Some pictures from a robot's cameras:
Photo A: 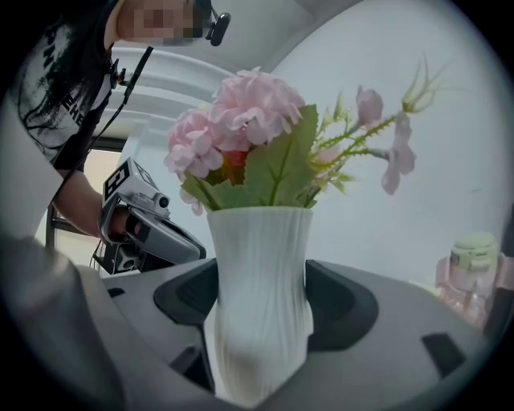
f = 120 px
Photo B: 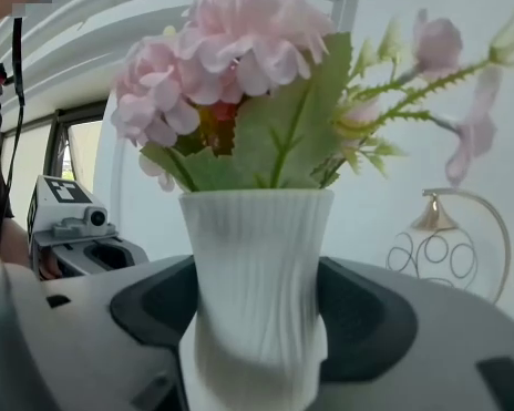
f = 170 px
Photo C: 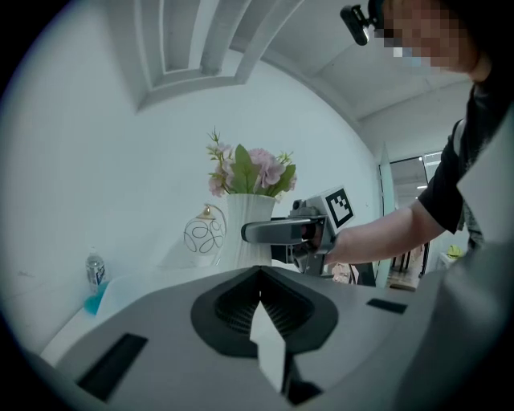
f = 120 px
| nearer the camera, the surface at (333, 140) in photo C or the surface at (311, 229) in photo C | surface at (311, 229) in photo C |
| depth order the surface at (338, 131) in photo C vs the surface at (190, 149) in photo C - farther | surface at (338, 131) in photo C |
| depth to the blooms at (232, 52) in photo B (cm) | 4.0 |
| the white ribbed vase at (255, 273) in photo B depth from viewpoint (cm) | 7.0 |
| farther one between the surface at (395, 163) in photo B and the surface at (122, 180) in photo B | surface at (122, 180) in photo B |
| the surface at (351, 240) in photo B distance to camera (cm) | 55.2 |
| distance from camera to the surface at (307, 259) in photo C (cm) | 18.3 |
